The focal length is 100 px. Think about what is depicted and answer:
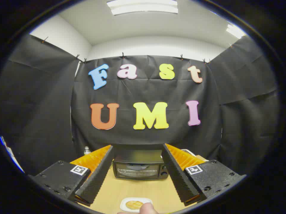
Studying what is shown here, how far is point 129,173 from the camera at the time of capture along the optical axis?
1.402 feet

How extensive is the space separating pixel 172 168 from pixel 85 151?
28.28 inches

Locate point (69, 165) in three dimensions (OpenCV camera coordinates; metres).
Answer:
(-0.074, 0.069, 0.056)

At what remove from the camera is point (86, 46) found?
1.341 m

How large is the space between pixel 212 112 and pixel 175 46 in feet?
4.810

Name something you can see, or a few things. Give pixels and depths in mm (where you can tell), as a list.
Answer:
- white plate (123, 206)
- boxy dark toaster oven (140, 168): 427 mm
- pale wooden bench (138, 190)

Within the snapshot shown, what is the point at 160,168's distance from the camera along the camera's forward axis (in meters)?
0.420

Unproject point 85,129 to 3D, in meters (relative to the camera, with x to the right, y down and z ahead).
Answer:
(-0.592, 0.264, 0.827)

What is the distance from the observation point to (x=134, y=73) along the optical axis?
102.7 centimetres

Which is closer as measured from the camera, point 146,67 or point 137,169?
point 137,169

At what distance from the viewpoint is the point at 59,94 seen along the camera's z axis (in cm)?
66.3

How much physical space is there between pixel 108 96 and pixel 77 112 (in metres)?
0.399

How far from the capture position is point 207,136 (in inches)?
34.77

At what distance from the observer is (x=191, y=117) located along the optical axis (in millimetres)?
918

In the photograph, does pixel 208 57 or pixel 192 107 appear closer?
pixel 192 107

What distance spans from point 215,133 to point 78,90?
1.738 meters

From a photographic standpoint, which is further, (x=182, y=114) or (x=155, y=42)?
(x=155, y=42)

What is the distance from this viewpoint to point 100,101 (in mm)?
927
